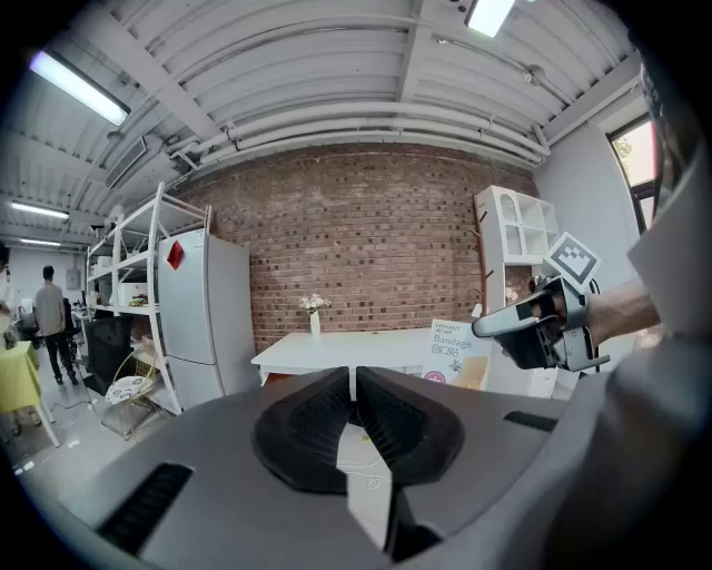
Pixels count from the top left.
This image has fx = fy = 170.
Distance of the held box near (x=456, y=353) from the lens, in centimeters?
19.8 cm.

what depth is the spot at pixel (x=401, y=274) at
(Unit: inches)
56.1 in.

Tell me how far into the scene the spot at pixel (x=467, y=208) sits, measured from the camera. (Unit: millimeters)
1420 mm.

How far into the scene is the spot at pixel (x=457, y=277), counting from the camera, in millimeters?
1421 mm.

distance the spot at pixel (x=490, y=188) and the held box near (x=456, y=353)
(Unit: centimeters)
164.3 cm.

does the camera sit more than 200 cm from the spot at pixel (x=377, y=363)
No.

